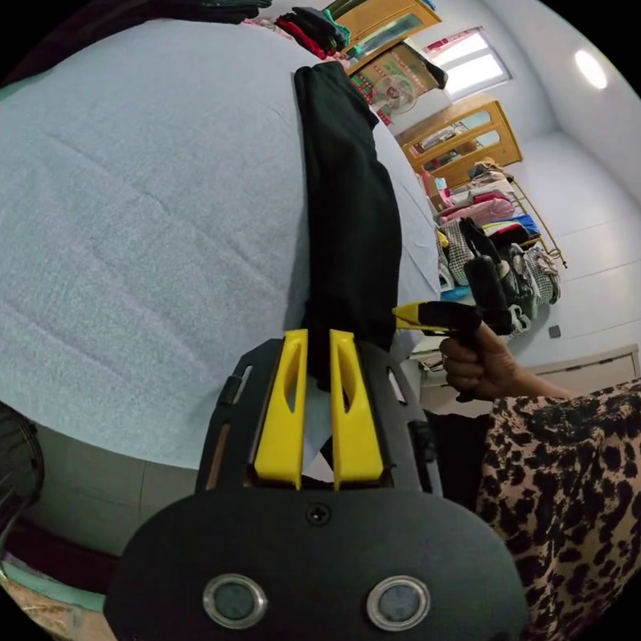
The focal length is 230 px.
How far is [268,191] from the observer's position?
0.768 feet

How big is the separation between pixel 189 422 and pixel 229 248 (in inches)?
5.70

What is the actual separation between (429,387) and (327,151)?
241.2cm

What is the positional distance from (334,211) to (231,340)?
0.19 meters

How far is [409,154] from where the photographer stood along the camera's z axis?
2.75 m

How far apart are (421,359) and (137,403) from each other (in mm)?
2285

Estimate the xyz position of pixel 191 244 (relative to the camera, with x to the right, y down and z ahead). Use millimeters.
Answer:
(-104, -63, 162)

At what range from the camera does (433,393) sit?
2.12 meters

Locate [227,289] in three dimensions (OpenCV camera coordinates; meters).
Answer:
(-0.076, -0.026, 0.177)

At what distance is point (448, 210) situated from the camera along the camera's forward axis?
2.22 metres

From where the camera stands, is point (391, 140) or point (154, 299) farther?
point (391, 140)

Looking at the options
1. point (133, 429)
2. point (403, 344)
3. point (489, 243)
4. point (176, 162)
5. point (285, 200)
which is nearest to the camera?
point (133, 429)

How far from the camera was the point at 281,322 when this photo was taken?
20.7 cm

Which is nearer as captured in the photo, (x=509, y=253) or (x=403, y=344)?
(x=403, y=344)

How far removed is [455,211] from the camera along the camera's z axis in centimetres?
217.1

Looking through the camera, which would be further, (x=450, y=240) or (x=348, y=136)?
(x=450, y=240)

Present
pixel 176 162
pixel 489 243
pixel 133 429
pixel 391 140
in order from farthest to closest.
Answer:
pixel 489 243 > pixel 391 140 > pixel 176 162 > pixel 133 429

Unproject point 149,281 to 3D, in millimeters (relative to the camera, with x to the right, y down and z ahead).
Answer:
(-121, -30, 134)

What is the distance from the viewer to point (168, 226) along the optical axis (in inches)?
5.94

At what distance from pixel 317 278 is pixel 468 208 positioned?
8.747 feet

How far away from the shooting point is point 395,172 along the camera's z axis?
0.62 m

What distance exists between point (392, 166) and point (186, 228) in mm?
723

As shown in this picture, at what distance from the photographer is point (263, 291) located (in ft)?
0.66
